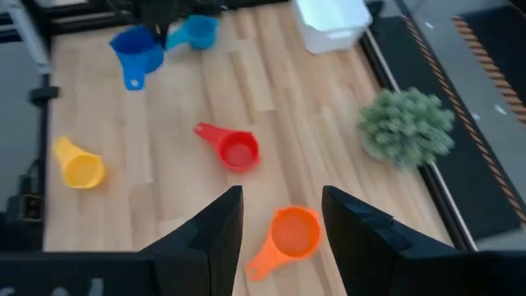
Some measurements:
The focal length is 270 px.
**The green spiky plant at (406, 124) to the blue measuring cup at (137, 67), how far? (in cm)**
44.1 cm

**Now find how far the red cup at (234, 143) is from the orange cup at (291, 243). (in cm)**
21.6 cm

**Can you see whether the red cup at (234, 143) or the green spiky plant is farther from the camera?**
the red cup

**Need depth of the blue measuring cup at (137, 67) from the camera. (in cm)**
41.4 cm

